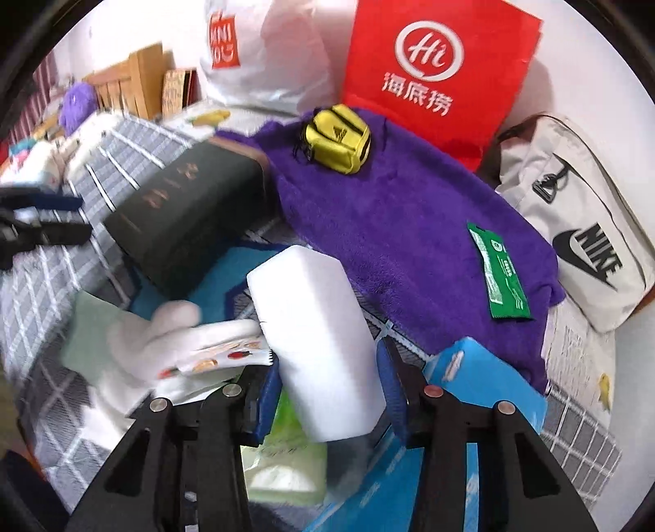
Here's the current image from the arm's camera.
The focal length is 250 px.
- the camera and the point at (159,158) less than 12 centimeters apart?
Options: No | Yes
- No
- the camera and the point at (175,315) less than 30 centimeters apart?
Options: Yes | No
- Yes
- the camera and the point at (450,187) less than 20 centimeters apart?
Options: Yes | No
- No
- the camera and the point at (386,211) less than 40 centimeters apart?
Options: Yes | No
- Yes
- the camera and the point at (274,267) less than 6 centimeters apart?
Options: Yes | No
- No
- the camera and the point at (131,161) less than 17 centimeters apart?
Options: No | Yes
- No
